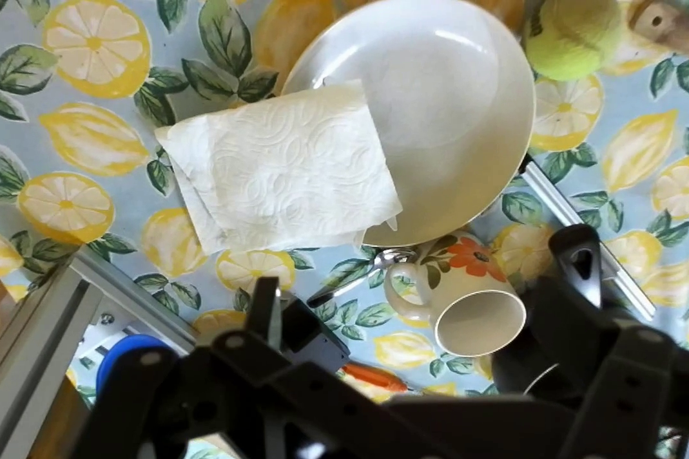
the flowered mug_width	8.1 centimeters
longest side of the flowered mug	11.4 centimeters
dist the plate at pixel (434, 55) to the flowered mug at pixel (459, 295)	20.2 centimeters
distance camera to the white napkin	37.2 centimeters
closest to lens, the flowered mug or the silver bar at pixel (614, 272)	the flowered mug
